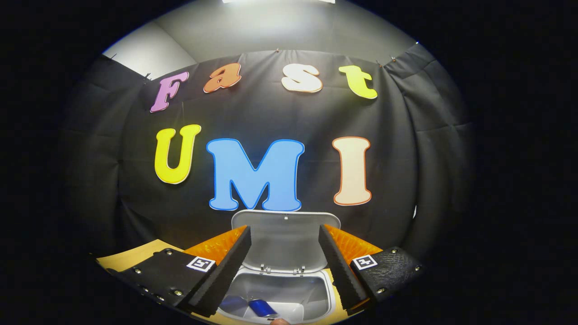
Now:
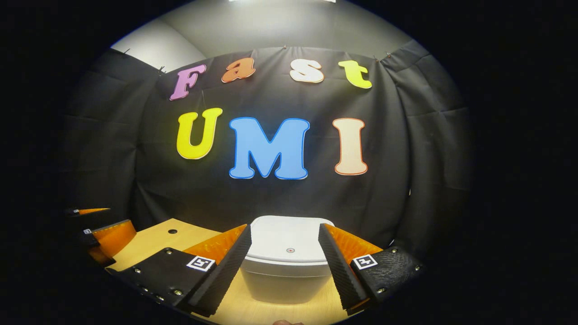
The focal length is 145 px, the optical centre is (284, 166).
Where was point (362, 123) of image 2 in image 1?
[367, 143]
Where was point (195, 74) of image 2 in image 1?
[177, 82]
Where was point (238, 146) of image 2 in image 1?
[217, 174]
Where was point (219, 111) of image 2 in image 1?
[198, 128]
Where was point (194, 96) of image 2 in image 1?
[175, 108]
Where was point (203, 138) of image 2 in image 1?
[181, 161]
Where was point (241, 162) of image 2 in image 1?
[222, 192]
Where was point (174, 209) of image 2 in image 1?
[158, 231]
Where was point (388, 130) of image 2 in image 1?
[395, 149]
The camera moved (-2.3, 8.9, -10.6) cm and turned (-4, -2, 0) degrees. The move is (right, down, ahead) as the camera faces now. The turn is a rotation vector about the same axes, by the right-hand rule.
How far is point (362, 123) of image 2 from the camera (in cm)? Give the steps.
In image 1: (367, 143)
Lens distortion: too large to triangulate
Estimated depth ≈ 58.9 cm
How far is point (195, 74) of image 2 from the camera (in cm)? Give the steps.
In image 1: (177, 82)
Lens distortion: too large to triangulate
Estimated depth ≈ 59.7 cm
